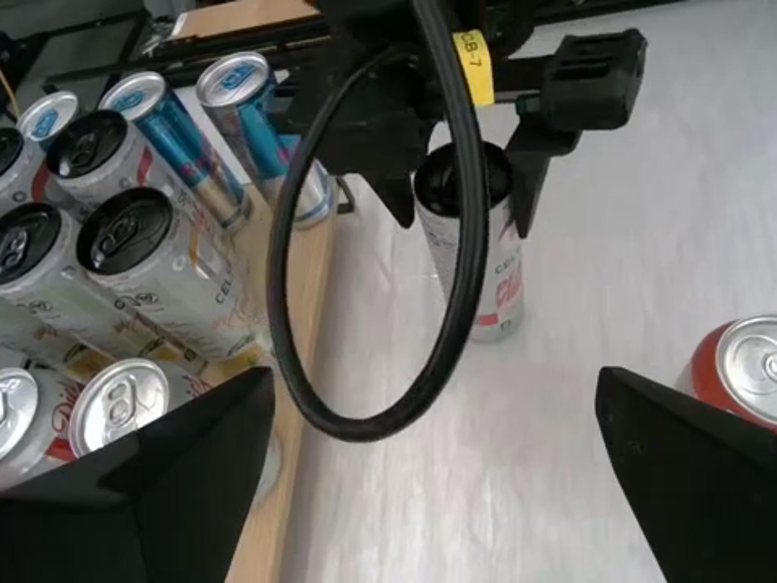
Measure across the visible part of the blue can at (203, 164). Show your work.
True size: about 13.5 cm
Edges: (120, 82), (249, 209)
Size in pixels = sqrt((249 - 120)^2 + (209 - 82)^2) = 181 px
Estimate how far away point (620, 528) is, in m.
0.32
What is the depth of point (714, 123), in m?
0.45
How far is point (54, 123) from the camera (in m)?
0.37
